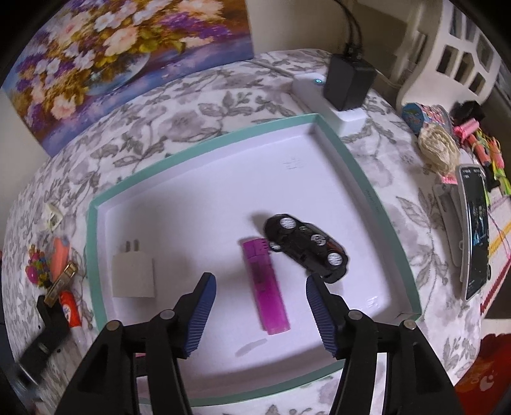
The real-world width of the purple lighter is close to 0.023 m.
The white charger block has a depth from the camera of 0.143 m.
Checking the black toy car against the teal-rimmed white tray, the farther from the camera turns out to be the teal-rimmed white tray.
